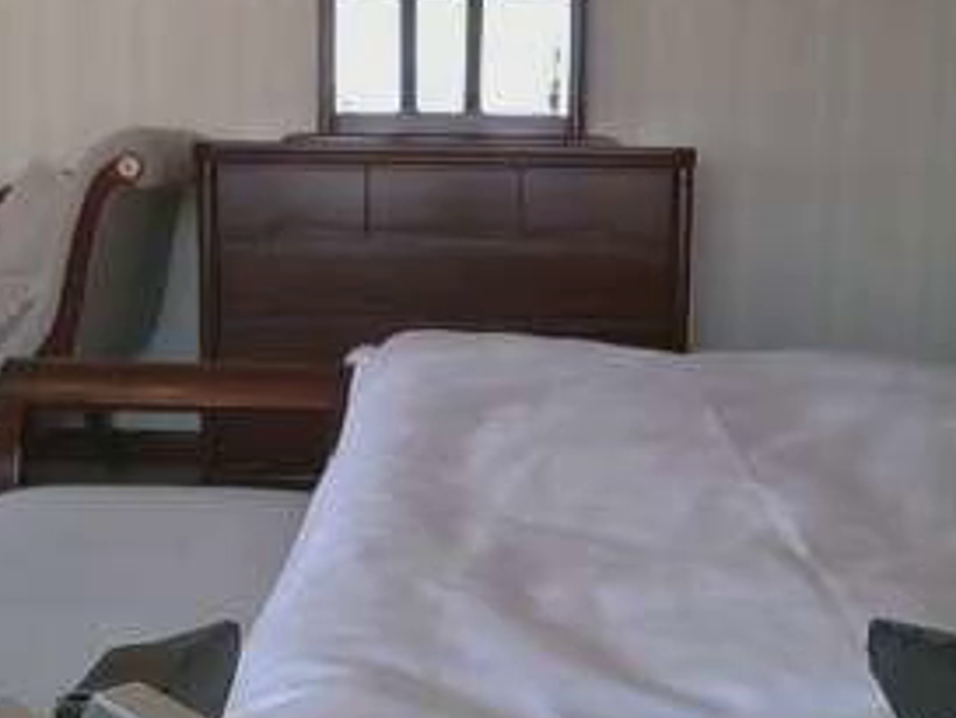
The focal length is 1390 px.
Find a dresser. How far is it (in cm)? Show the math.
Pixel: (341, 243)
Endpoints: (201, 248), (688, 248)
Apparent size = 688 - 201 = 487 px
Physical size ≈ 113.7 cm
Distance = focal length * physical size / apparent size = 1390 * 113.7 / 487 = 324.5 cm
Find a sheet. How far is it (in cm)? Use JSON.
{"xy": [572, 551], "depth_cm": 85.2}
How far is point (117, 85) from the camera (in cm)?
367.1
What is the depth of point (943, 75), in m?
3.644
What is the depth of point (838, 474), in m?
1.031
